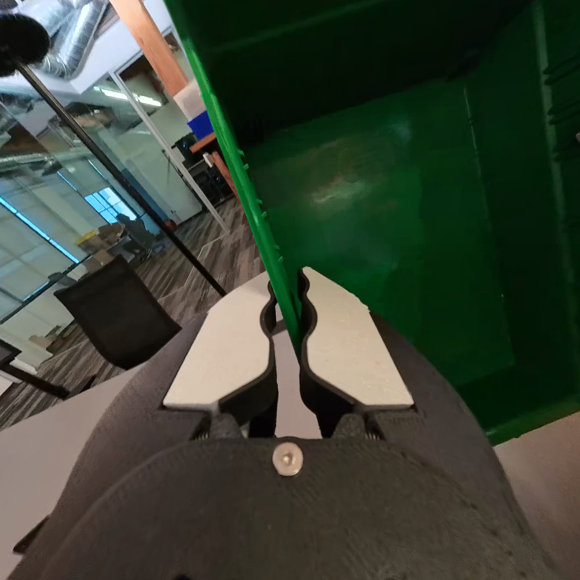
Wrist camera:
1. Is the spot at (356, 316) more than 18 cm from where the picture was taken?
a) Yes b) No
b
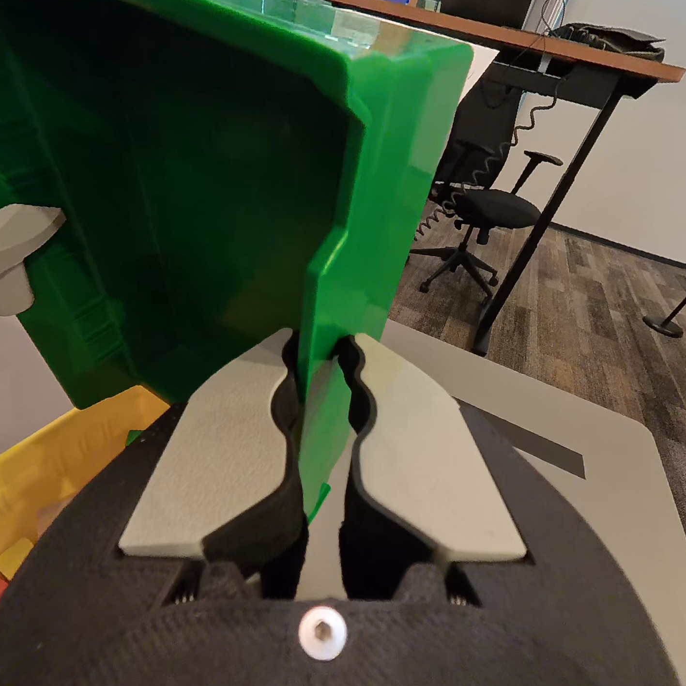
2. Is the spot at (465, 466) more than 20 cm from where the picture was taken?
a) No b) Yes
a
